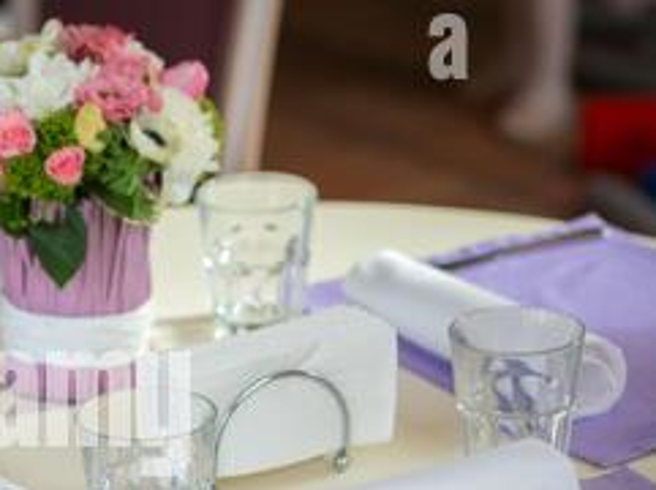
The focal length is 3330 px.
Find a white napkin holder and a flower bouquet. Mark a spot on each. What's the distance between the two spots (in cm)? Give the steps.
White napkin holder: pixel (292, 390), depth ≈ 195.1 cm
Flower bouquet: pixel (66, 186), depth ≈ 198.1 cm
Difference in the image plane ≈ 18.0 cm
Depth difference = 198.1 - 195.1 = 3.0 cm
Total distance = √(difference in the image plane² + depth difference²) = √(18.0² + 3.0²) = 18.2 cm
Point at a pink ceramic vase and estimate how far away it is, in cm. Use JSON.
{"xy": [77, 300], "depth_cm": 205.7}
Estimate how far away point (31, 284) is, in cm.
206.1
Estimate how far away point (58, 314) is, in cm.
206.2
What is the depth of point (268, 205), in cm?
224.1
